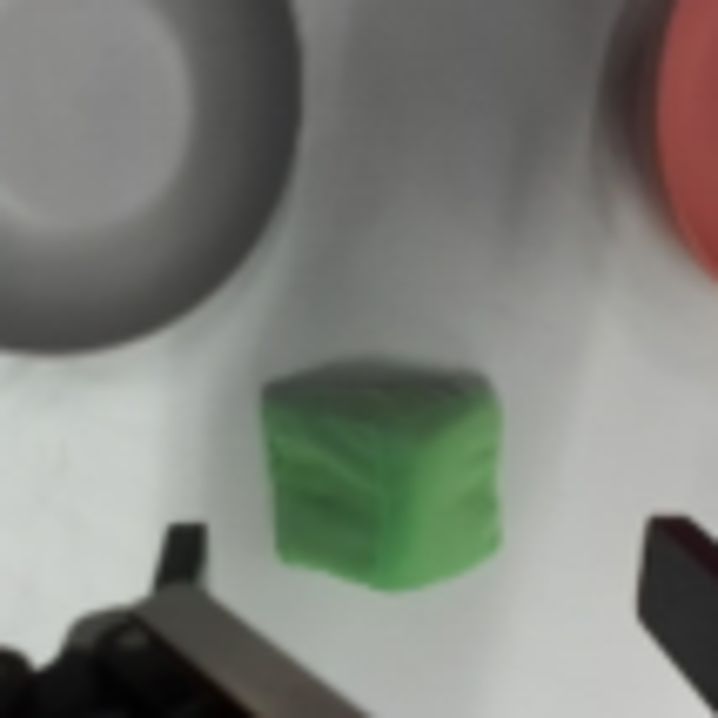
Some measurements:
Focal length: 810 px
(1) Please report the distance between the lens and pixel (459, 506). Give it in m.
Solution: About 0.337 m.
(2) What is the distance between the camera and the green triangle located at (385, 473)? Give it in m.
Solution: About 0.317 m.
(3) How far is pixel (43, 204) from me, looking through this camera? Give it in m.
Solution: About 0.321 m.
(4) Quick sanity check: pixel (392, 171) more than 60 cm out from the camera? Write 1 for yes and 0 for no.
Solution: 0
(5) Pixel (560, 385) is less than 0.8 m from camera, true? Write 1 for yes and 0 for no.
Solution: 1
